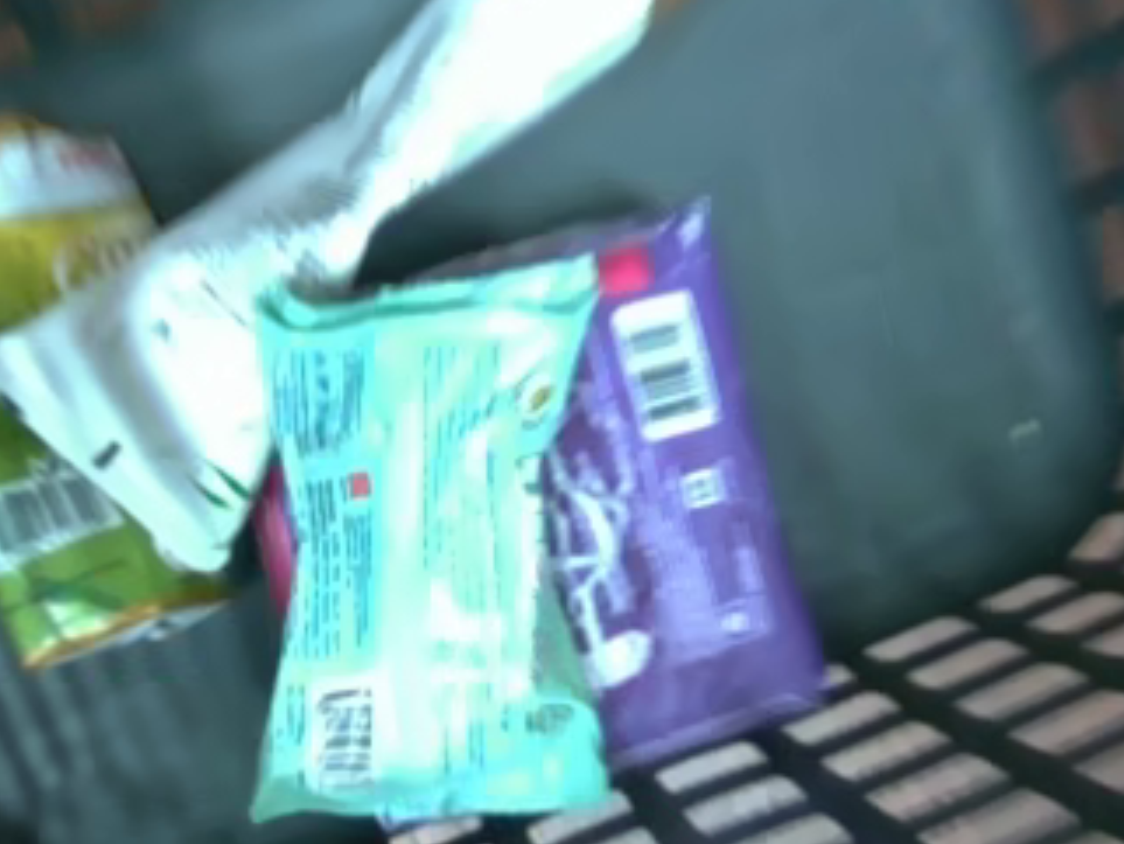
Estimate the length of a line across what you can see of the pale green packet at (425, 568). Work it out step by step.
True size ≈ 12.2 cm
Edges: (419, 288), (431, 813)
Size in the image = √((431 − 419)² + (813 − 288)²) = 525 px
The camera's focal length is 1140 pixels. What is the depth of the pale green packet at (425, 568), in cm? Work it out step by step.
Depth = focal length × true size / size in the image = 1140 × 12.2 / 525 = 26.5 cm
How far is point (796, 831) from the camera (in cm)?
25.5
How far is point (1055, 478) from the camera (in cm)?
33.8
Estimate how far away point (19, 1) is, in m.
0.26
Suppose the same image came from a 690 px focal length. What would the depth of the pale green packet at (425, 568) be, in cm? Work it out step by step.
Depth = focal length × true size / size in the image = 690 × 12.2 / 525 = 16.0 cm
